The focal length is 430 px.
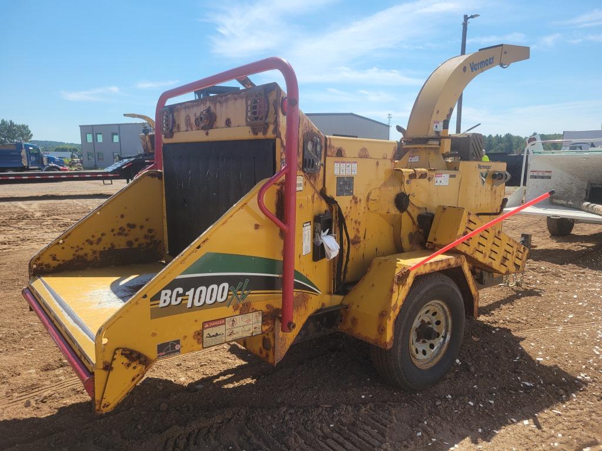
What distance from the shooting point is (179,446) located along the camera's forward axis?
261 cm

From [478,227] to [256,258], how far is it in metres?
2.26

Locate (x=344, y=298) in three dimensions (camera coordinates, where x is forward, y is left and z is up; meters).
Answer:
(3.15, -0.32, -0.54)

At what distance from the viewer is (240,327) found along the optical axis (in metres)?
2.48

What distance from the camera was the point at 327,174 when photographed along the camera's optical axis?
2.96 meters

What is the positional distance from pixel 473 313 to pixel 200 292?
2557mm

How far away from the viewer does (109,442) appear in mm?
2637

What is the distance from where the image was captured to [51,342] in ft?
13.4

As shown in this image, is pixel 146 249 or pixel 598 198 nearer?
pixel 146 249

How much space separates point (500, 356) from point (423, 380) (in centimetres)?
108

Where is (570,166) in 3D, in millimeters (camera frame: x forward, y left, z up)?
(8609, -5449, 1194)

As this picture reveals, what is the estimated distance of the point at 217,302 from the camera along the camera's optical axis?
237cm

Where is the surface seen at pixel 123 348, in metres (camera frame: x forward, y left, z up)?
(2.06, 0.86, -0.60)

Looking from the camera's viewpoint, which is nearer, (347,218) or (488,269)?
(347,218)

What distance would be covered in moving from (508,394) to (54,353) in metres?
3.90

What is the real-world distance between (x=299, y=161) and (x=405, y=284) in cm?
114

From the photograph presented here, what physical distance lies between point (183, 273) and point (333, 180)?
1.29 metres

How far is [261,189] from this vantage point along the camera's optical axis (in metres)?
2.40

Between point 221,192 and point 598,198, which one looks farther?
point 598,198

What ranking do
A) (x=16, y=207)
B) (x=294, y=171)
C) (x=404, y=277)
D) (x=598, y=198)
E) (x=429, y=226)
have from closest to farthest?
(x=294, y=171) → (x=404, y=277) → (x=429, y=226) → (x=598, y=198) → (x=16, y=207)

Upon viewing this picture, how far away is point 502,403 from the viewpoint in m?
3.24

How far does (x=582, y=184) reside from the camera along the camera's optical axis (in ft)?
28.6

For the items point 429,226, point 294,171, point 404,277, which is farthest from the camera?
point 429,226
